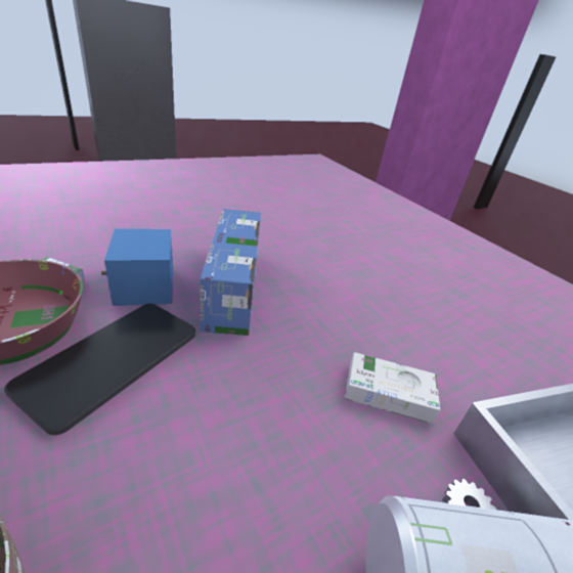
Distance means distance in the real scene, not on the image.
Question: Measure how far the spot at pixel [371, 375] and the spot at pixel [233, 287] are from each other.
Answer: 15 cm.

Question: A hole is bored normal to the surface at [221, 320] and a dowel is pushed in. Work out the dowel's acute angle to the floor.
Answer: 0°.

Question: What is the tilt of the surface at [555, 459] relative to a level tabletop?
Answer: 0°.

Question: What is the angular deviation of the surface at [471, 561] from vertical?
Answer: 86°.

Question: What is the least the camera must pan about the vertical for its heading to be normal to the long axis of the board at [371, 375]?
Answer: 14°.

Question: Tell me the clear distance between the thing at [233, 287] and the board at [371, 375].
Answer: 10 cm.

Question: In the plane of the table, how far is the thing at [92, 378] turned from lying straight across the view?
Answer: 58°.

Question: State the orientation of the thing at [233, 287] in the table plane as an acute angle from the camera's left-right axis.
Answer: 89°.

